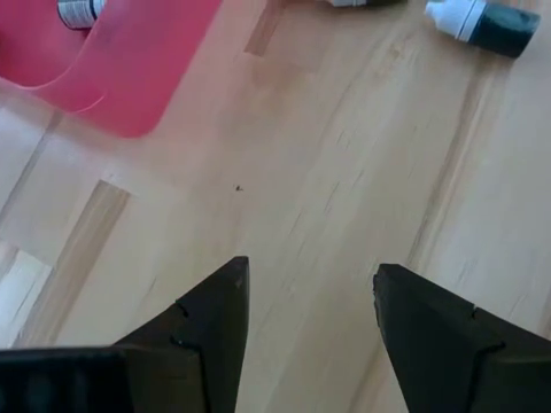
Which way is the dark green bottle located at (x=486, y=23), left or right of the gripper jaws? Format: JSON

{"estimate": "right"}

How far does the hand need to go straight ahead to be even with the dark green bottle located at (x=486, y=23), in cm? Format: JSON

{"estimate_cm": 8.3}

